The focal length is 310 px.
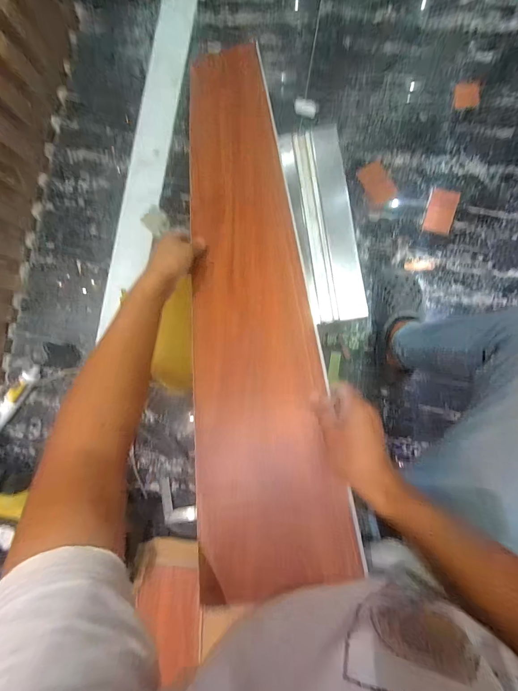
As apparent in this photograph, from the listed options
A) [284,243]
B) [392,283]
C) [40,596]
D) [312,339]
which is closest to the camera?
[40,596]

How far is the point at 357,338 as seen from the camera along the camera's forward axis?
82.1 centimetres

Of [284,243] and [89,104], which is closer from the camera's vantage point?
[284,243]

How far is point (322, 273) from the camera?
0.591m

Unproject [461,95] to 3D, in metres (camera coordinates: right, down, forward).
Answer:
(0.536, -0.661, 0.813)

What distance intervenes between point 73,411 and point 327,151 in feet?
2.055

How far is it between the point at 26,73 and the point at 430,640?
4.386 ft

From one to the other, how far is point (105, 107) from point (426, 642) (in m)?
1.296

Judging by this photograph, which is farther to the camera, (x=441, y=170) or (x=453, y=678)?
(x=441, y=170)

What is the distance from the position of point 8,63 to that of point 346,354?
114.6 cm

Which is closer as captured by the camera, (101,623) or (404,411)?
(101,623)

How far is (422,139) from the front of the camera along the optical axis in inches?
32.30

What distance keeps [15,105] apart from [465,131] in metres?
1.201

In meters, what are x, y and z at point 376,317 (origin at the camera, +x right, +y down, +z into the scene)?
(0.313, -0.076, 0.816)

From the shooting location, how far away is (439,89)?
0.818 m

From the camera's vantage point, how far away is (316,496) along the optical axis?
357 mm

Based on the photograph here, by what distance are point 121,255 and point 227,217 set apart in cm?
49.5

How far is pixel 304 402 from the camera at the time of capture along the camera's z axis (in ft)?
1.301

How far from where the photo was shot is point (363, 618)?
0.244 m

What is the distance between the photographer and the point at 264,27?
34.46 inches

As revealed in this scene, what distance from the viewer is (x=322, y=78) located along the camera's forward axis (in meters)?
0.861

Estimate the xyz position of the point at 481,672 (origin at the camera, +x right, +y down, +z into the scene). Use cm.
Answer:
(14.4, 21.1, 19.8)

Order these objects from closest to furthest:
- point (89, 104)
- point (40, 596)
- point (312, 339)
point (40, 596), point (312, 339), point (89, 104)
